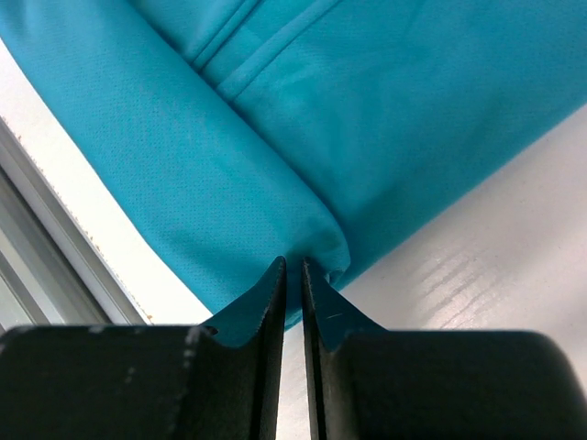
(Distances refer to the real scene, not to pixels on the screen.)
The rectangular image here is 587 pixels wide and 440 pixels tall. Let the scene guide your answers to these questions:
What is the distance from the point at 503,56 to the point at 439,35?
26 millimetres

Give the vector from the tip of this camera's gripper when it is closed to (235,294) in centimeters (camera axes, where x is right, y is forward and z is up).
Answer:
(-2.5, 0.9, -1.6)

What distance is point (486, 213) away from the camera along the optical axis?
0.469 feet

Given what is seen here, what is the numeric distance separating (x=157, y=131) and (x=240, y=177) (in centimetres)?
4.5

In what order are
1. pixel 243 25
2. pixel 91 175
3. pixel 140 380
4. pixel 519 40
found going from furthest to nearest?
pixel 91 175 → pixel 243 25 → pixel 519 40 → pixel 140 380

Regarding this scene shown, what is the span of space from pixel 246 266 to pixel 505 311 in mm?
109

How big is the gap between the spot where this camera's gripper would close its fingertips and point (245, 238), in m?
0.022

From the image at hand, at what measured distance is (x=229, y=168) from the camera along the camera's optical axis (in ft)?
0.507

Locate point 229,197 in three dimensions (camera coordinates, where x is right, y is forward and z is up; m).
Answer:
(-0.028, 0.155, 0.010)

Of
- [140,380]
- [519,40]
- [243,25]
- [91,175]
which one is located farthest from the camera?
[91,175]

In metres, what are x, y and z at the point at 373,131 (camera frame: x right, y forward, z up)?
(0.033, 0.149, 0.037)

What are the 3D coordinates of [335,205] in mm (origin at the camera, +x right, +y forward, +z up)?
(18, 154, 7)

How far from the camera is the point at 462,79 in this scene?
0.140 meters

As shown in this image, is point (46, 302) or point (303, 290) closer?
point (303, 290)

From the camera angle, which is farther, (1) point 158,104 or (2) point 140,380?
(1) point 158,104

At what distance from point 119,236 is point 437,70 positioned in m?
0.172

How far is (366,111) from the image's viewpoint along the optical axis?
14.9 centimetres

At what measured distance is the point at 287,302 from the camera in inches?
5.99

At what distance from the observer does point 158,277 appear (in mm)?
186

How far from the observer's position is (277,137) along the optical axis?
0.158 m

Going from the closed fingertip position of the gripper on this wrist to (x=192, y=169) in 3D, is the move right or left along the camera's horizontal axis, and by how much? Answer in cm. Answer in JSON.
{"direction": "left", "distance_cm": 4.4}

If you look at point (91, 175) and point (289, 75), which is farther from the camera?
point (91, 175)

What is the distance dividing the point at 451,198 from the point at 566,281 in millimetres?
53

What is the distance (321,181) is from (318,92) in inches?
1.49

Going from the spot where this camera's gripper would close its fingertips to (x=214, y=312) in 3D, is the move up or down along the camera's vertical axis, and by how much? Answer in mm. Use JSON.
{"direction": "down", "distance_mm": 24}

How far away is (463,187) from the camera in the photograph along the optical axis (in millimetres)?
145

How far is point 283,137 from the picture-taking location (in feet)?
0.517
